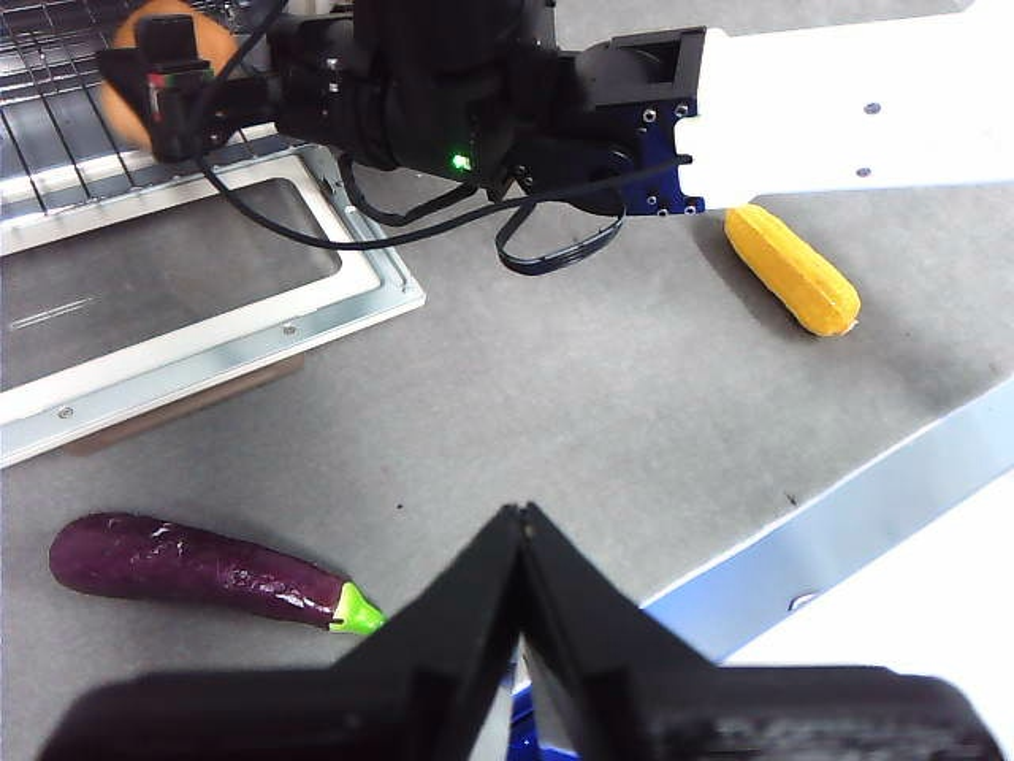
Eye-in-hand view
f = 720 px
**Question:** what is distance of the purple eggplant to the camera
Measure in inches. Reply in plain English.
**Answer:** Somewhere near 14.6in.

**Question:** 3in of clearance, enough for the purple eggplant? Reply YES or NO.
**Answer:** YES

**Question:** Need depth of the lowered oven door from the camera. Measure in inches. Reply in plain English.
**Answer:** Close to 18.6in.

